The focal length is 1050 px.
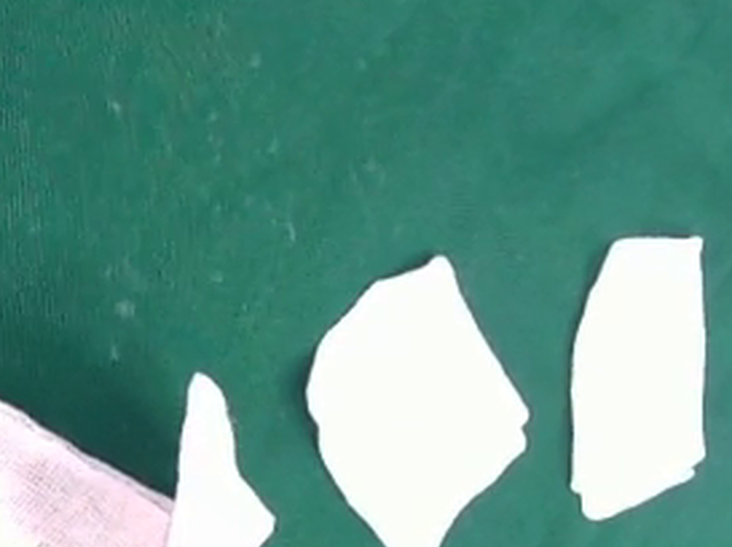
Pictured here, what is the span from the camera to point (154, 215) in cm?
17.9

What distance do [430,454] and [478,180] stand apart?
6.2 cm

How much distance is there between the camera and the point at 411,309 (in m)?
0.225

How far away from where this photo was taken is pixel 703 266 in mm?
295

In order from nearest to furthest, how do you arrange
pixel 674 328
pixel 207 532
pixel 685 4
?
1. pixel 207 532
2. pixel 685 4
3. pixel 674 328

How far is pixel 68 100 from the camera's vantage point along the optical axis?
6.51 inches

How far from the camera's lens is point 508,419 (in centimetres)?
25.4

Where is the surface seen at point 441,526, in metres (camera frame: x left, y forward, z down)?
(-0.018, 0.247, 0.061)

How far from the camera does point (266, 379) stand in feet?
0.667

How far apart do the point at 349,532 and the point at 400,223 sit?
0.225 feet

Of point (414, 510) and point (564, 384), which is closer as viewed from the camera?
point (414, 510)

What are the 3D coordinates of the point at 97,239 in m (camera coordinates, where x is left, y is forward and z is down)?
(0.045, 0.173, -0.006)

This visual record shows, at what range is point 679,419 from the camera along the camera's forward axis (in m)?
0.304

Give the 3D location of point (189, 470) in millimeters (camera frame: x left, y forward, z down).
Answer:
(29, 169, 33)

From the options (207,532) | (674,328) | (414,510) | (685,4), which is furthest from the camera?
(674,328)

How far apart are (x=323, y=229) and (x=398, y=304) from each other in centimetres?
2.7

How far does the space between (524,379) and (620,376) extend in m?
0.037

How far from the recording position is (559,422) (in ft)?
0.882

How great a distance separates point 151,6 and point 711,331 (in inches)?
7.76

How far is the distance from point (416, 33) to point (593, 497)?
141 millimetres

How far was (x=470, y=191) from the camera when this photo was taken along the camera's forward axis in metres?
0.229

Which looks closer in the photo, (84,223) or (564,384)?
(84,223)

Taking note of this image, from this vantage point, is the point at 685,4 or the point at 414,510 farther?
the point at 685,4
